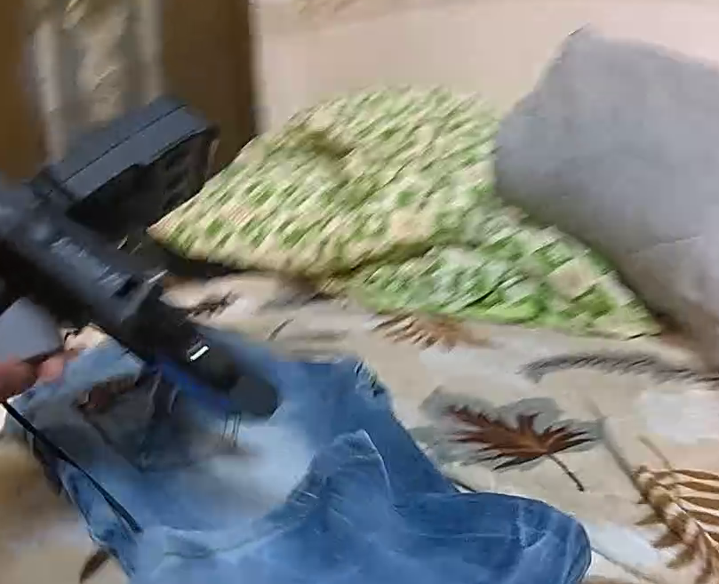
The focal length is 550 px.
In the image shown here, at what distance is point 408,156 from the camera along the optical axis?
2.496 feet

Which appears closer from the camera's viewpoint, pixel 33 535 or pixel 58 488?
pixel 33 535

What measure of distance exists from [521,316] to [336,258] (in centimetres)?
23.0

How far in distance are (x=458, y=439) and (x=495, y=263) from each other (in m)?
0.30

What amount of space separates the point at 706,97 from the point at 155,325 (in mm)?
691

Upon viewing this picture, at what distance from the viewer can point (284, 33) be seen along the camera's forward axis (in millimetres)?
1317

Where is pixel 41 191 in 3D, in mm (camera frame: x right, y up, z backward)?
(-129, 50, -198)

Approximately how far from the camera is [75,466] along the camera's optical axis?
31.7 centimetres

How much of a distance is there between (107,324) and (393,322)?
445 millimetres

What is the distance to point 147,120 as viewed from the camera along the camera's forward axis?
0.22m

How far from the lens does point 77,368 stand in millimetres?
395

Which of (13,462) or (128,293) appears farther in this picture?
(13,462)

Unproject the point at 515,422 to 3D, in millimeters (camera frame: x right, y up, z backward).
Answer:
(124, -101, -414)

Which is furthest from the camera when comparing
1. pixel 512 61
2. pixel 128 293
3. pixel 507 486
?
pixel 512 61

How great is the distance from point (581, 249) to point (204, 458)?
48.1cm

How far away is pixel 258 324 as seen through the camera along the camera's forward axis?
2.029ft

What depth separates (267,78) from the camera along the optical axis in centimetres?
135.2

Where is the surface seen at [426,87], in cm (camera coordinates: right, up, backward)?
(13.5, 45.3, -113.0)

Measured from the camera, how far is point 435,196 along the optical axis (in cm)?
67.1

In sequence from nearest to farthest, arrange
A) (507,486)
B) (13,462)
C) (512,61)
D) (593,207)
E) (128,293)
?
(128,293) < (507,486) < (13,462) < (593,207) < (512,61)

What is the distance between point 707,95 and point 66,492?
0.80 metres

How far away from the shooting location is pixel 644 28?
2.627 ft

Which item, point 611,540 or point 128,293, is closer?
point 128,293
